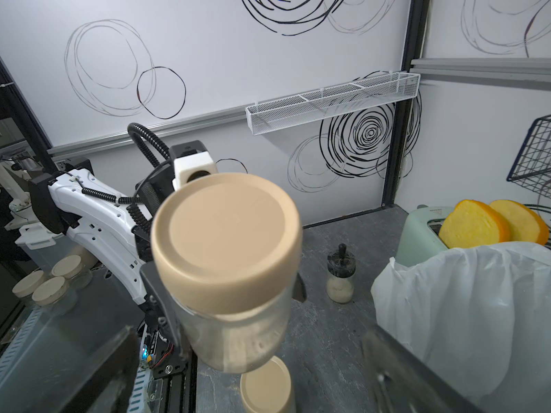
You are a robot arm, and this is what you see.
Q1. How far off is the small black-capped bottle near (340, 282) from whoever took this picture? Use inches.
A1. Approximately 21.6 in.

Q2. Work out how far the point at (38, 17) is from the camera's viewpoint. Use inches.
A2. Somewhere near 17.4 in.

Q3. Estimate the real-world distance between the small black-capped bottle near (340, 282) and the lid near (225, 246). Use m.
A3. Approximately 0.492 m.

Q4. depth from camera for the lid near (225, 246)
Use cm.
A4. Close to 10.9 cm.

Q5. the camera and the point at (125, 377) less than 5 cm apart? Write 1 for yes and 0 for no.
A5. 0

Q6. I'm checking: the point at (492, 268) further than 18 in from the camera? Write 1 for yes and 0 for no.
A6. 0

